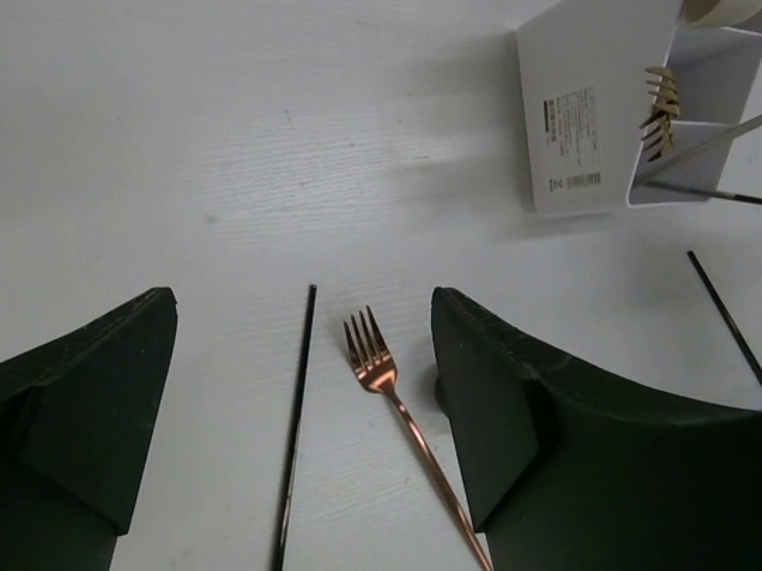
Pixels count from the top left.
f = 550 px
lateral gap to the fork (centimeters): 4.1 right
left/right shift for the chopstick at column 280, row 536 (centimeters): 1.8 left
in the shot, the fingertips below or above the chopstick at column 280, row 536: above
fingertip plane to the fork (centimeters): 7.6
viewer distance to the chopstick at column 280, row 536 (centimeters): 32.7
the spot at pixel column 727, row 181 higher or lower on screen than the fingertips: higher
